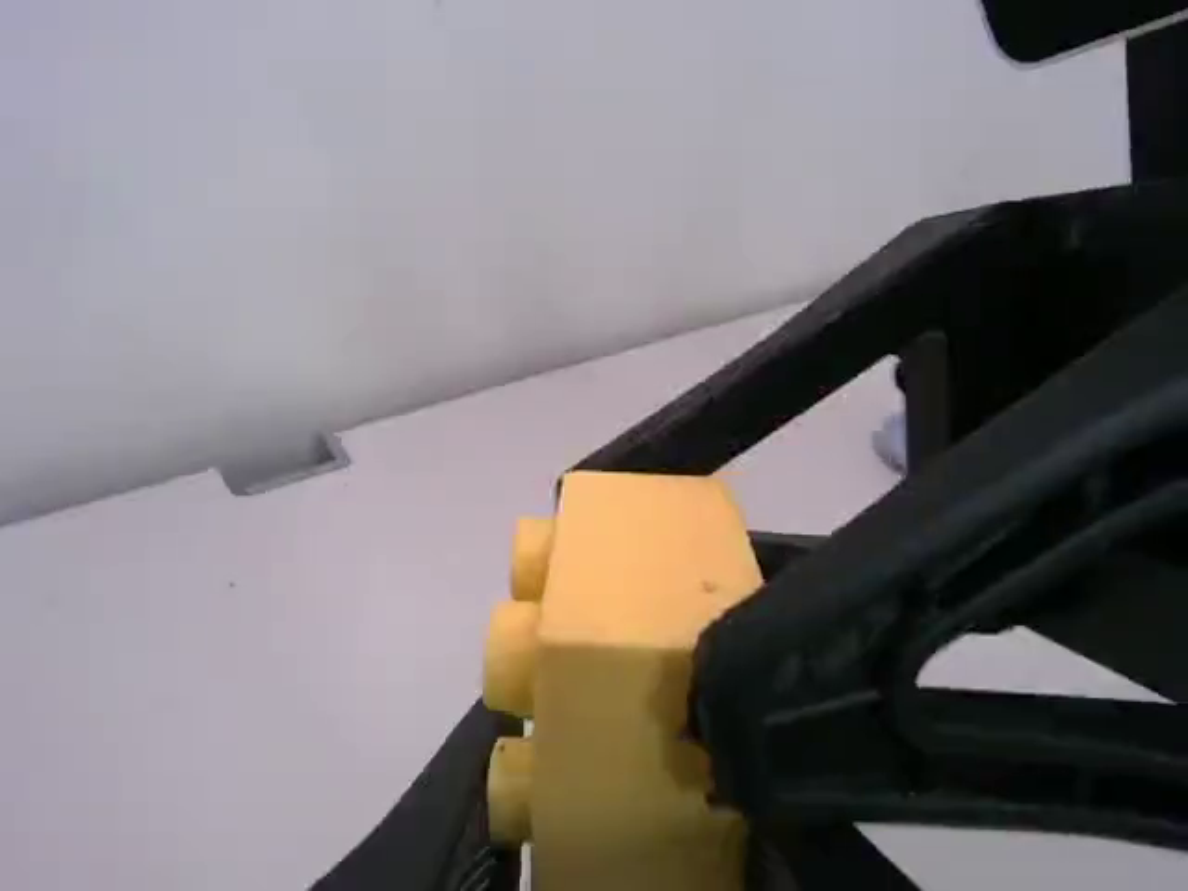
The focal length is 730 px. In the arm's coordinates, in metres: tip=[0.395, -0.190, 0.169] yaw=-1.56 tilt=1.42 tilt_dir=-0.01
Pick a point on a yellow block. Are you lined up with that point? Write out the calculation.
Yellow block: pixel (641, 615)
Where the gripper would land if it went straight down: (613, 715)
Gap right in the picture ≈ -0.004 m
Gap up in the picture ≈ -0.018 m (measured parallel to the ground, though from here the point appears above the landing spot)
Picture right, in the arm's axes = (cos(yaw), sin(yaw)) = (cos(-1.56), sin(-1.56)) = (0.011, -1.000)
Picture up, in the arm's axes = (-sin(yaw), cos(yaw)) = (1.000, 0.011)
Move = gap right × picture right + gap up × picture up = -0.004 × (0.011, -1.000) + (-0.018) × (1.000, 0.011) = (-0.018, 0.004) m
New position = tip + move = (0.395, -0.190) + (-0.018, 0.004) = (0.377, -0.186) m
Distance to move = √((-0.018)² + 0.004²) = 0.018 m
Lined up (within 0.02 m)? 0.018 < 0.02, so yes
